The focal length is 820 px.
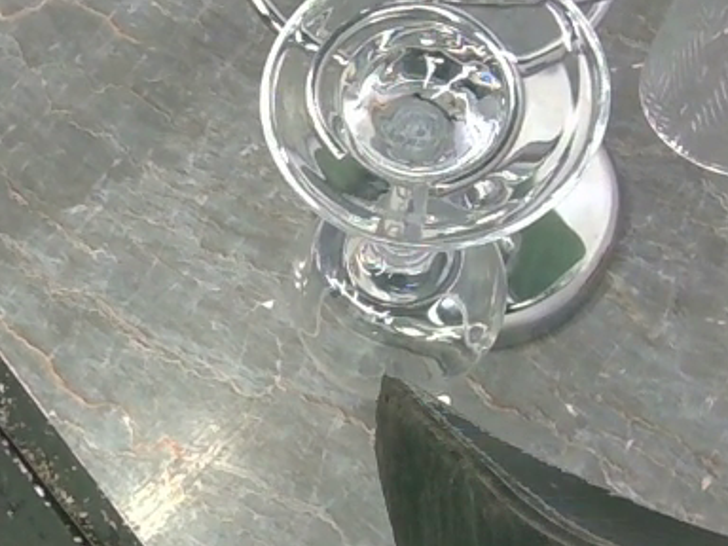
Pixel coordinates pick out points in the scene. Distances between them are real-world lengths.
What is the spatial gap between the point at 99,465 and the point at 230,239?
13.6cm

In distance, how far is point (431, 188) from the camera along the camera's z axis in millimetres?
176

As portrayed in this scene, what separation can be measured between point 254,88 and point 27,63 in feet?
0.497

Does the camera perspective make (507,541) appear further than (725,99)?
No

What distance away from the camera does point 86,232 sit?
440 millimetres

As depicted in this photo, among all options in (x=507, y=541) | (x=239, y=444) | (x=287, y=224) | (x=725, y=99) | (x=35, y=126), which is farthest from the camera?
(x=35, y=126)

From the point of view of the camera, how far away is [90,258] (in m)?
0.433

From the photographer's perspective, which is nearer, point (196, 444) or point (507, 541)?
point (507, 541)

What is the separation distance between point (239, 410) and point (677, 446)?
0.193 meters

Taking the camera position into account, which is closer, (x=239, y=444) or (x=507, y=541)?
(x=507, y=541)

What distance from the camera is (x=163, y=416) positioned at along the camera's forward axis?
395 mm

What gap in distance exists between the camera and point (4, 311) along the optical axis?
1.380ft

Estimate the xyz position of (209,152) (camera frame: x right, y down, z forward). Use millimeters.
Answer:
(-88, -68, 458)

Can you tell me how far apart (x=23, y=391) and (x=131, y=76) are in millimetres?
202

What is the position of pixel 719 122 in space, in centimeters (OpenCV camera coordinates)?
(10.5, -4.5, 27.8)

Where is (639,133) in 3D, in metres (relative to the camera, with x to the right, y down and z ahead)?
(0.135, -0.070, 0.452)

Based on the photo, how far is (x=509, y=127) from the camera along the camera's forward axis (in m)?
0.180

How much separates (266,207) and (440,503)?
340mm

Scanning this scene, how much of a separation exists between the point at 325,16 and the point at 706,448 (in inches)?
11.16

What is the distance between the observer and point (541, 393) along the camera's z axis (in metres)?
0.396

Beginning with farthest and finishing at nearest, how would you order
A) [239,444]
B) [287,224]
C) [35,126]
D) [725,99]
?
[35,126] → [287,224] → [239,444] → [725,99]

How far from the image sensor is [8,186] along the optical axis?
0.454 metres

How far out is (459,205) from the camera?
17.4 centimetres
